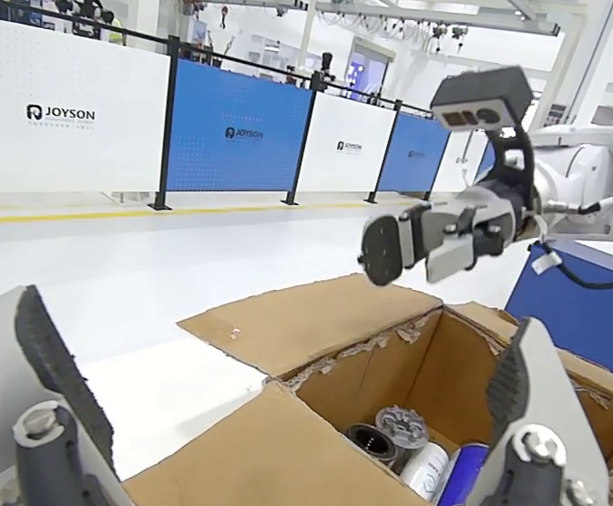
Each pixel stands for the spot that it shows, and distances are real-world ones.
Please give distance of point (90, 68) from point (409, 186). Best guess: 4.16 meters.
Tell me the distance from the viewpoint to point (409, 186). Point (409, 186) sits about 5.85 meters away.
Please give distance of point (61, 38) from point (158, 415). My estimate is 2.70 meters.
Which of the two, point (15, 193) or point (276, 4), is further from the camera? That's point (276, 4).
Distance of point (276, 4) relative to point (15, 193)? Somewhere around 6.27 meters.
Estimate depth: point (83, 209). It's 2.93 meters away.
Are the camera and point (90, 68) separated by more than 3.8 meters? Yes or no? no
